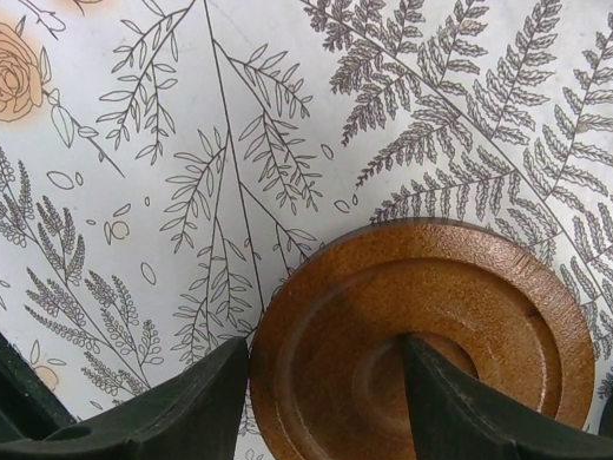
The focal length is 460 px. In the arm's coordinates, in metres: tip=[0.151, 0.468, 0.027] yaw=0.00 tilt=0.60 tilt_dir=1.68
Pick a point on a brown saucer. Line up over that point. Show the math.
Brown saucer: pixel (374, 342)
Going straight down, the gripper lands at: (325, 347)
Error right in the picture ≈ 0.015 m
Error up in the picture ≈ 0.002 m
Picture right, in the arm's axes = (cos(yaw), sin(yaw)) = (cos(0.00), sin(0.00)) = (1.000, 0.000)
Picture up, in the arm's axes = (-sin(yaw), cos(yaw)) = (0.000, 1.000)
Move = error right × picture right + error up × picture up = 0.015 × (1.000, 0.000) + 0.002 × (0.000, 1.000) = (0.015, 0.002) m
Goal = tip + move = (0.151, 0.468) + (0.015, 0.002) = (0.166, 0.470) m
Length of the move = √(0.015² + 0.002²) = 0.015 m
Lined up before the move (within 0.02 m)? 0.015 < 0.02, so yes
